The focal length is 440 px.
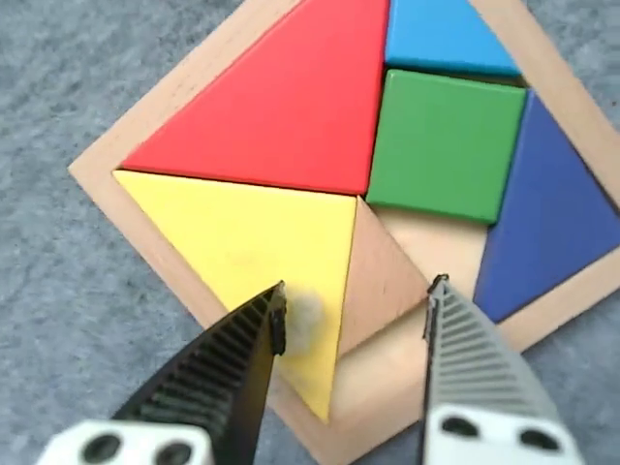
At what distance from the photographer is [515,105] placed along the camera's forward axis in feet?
0.38

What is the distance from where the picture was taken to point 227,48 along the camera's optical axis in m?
0.12

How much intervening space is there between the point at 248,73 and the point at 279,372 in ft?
0.29

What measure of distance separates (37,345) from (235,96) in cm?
10.0

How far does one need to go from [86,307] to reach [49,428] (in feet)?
0.15

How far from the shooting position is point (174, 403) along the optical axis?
3.33 inches

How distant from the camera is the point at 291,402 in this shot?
0.444ft

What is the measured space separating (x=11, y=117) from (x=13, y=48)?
0.02 metres

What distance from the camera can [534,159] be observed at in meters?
0.12

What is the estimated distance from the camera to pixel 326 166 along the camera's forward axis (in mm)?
120

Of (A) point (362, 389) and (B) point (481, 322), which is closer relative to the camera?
(B) point (481, 322)

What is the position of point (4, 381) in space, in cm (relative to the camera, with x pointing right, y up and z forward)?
(-9.9, -4.8, 14.2)

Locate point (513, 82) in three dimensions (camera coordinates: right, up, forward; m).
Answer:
(0.054, 0.040, 0.117)

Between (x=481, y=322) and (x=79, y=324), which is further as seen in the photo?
(x=79, y=324)

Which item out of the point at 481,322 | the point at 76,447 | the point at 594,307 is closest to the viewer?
the point at 76,447

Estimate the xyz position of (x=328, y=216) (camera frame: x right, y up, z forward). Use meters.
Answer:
(0.005, 0.005, 0.123)

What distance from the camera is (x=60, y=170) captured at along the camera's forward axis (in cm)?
12.9

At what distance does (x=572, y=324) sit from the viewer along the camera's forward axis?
12.4cm

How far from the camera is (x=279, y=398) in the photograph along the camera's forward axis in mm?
135

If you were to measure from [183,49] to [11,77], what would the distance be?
52mm

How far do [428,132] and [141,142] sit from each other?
79mm

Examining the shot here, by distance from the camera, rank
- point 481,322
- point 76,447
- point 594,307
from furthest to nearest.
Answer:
point 594,307 > point 481,322 > point 76,447

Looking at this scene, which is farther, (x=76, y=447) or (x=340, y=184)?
(x=340, y=184)
